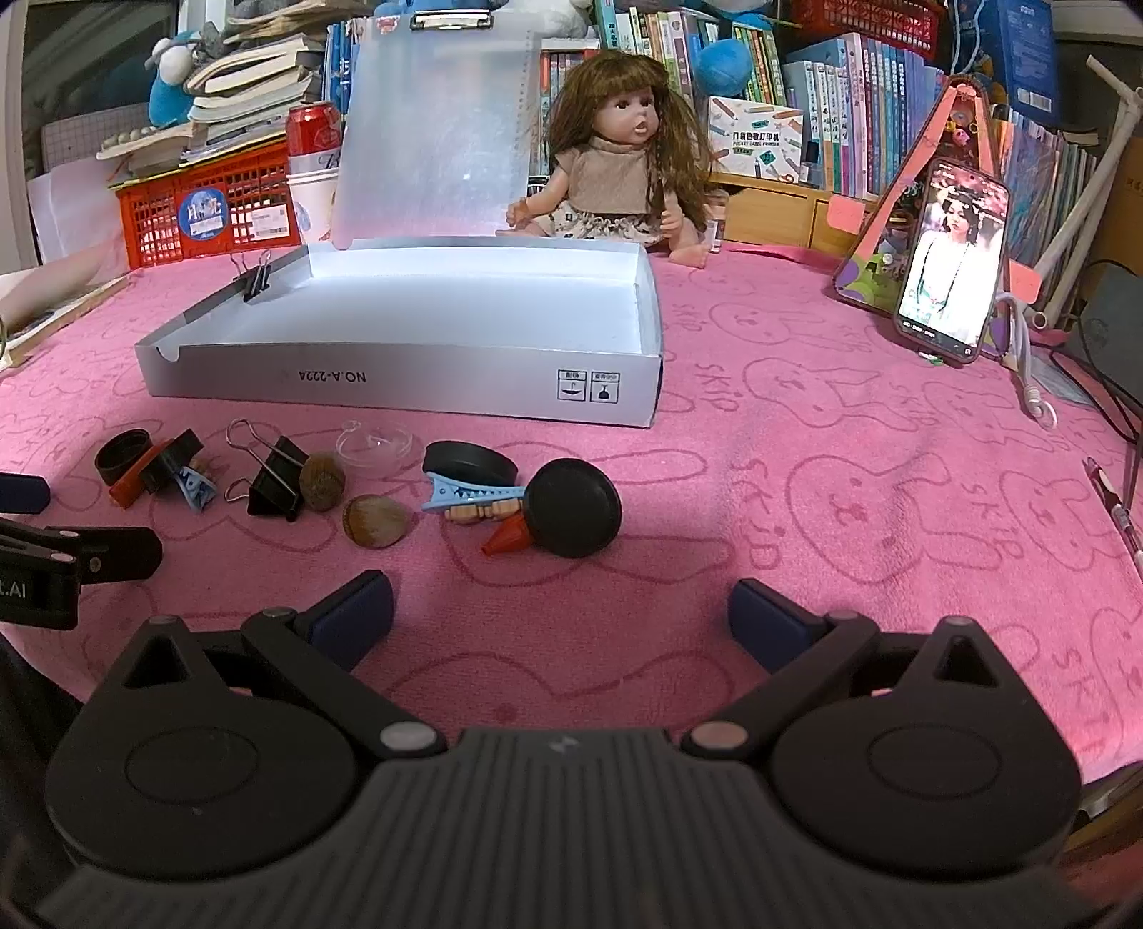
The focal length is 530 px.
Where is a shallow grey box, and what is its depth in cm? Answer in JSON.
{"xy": [498, 327], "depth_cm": 32.4}
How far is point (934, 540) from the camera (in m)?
0.179
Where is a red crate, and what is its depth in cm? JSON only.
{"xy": [251, 179], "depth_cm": 54.8}
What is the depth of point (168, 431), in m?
0.225
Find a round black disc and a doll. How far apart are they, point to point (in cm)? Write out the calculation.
Round black disc: at (573, 511), depth ≈ 17.4 cm
Doll: at (629, 149), depth ≈ 47.7 cm
Gap across the image ≈ 33.5 cm
Depth gap = 47.7 − 17.4 = 30.3 cm
Straight-line distance = √(gap across the image² + depth gap²) = √(33.5² + 30.3²) = 45.2 cm
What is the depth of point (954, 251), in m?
0.317
